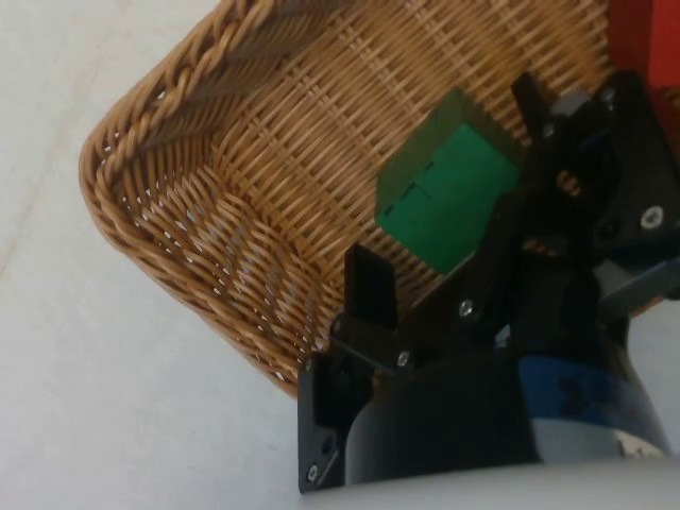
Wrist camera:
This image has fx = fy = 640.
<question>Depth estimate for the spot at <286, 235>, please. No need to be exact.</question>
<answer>31 cm</answer>
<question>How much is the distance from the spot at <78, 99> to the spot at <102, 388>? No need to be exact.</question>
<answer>17 cm</answer>
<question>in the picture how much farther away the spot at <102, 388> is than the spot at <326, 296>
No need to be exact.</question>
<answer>7 cm</answer>
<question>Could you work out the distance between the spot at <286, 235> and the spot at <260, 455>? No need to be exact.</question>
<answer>16 cm</answer>
